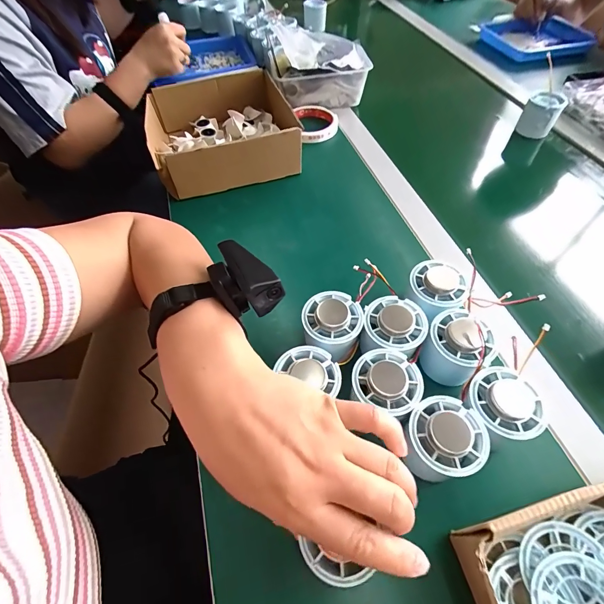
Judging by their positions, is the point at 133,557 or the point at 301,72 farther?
the point at 301,72

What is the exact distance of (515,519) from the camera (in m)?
0.202

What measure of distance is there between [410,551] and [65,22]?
0.872 metres

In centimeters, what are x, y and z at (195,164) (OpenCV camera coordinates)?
(-13.6, -17.6, 43.6)

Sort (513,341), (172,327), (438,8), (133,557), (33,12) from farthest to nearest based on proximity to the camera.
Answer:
(438,8), (33,12), (133,557), (513,341), (172,327)

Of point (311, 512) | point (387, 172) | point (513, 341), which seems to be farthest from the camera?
point (387, 172)

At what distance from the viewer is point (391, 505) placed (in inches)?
6.82

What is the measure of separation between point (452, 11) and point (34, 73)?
1138 millimetres

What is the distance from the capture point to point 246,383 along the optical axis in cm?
20.2

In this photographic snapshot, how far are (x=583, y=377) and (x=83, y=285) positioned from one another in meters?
0.514

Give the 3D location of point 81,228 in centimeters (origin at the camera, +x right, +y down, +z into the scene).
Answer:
(-19.8, -6.6, 30.7)

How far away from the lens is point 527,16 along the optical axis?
0.765 m

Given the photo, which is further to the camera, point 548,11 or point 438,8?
point 438,8

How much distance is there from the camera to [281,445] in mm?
186

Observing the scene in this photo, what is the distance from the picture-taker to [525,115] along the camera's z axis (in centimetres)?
55.4

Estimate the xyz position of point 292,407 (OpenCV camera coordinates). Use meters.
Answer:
(-0.005, 0.062, 0.201)

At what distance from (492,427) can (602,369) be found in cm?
21.2

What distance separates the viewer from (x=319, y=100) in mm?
603

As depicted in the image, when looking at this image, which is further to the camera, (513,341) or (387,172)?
(387,172)

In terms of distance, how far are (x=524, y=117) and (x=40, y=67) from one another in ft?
2.514

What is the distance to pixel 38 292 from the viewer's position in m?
0.241

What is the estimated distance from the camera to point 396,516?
17.4 cm

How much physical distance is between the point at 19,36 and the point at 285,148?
0.436m
